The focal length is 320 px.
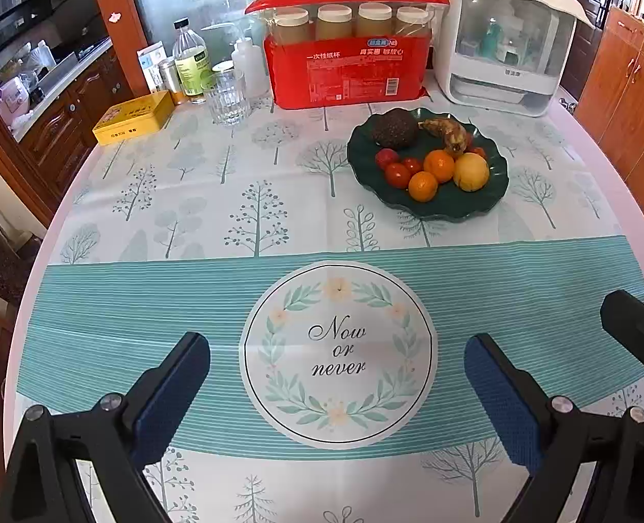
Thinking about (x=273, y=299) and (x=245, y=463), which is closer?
(x=245, y=463)

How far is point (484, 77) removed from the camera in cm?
44.7

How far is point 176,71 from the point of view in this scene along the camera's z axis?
54.6cm

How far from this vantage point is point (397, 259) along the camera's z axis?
36.3 centimetres

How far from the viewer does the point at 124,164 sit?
511 millimetres

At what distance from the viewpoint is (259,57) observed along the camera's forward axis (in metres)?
0.523

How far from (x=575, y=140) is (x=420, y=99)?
36.0 centimetres

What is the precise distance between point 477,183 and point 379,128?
163 mm

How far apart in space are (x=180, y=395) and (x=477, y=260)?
358mm

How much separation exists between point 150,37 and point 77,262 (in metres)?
0.557

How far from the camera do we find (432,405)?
27.5 cm

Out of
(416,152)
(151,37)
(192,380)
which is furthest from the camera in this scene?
(151,37)

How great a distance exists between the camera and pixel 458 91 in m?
0.517

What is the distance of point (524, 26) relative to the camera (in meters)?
0.359

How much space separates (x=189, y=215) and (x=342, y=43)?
35.9 centimetres

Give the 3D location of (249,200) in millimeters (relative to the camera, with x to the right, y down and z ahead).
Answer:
(-102, -85, 428)

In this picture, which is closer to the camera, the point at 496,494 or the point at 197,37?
the point at 496,494

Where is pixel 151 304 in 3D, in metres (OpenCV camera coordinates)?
(-0.214, 0.056, 0.353)

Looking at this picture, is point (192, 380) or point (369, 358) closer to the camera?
point (192, 380)

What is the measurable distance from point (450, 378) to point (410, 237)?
0.575ft

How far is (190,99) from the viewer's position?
0.600m

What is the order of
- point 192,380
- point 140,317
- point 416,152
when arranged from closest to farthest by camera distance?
point 192,380, point 140,317, point 416,152

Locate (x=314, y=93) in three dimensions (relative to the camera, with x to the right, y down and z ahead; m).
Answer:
(-0.015, -0.301, 0.508)
